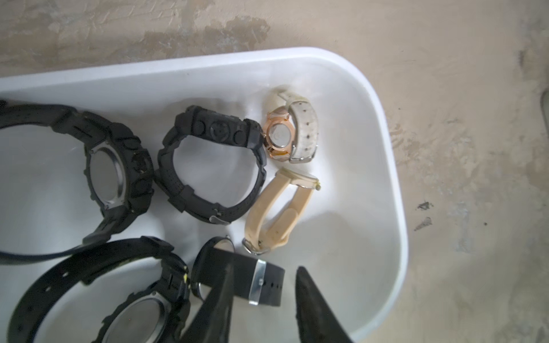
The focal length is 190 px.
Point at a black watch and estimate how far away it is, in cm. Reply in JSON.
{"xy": [201, 123], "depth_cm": 11.0}
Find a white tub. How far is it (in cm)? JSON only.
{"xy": [347, 238], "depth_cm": 16.0}
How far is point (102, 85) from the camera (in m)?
0.09
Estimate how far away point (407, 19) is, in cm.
20.4
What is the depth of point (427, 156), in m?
0.21
